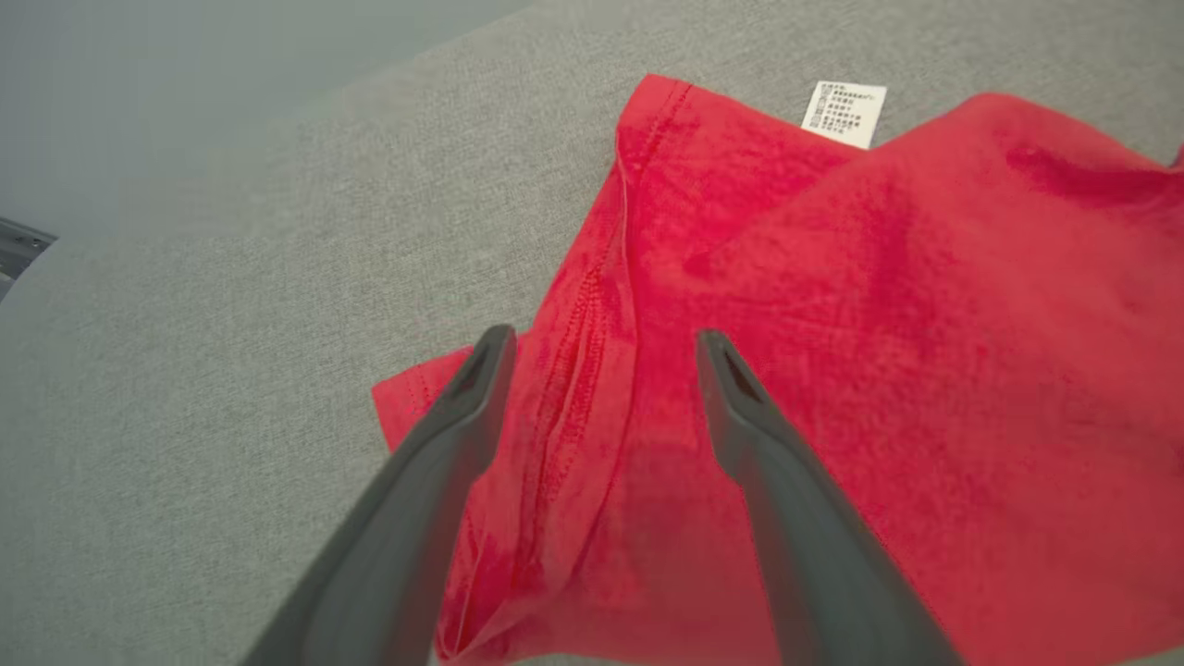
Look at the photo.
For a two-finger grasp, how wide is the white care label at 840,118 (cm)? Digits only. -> 2.6
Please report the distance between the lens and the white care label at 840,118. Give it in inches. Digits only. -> 6.8
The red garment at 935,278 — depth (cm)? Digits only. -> 12.6
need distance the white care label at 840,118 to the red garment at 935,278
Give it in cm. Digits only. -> 8.1
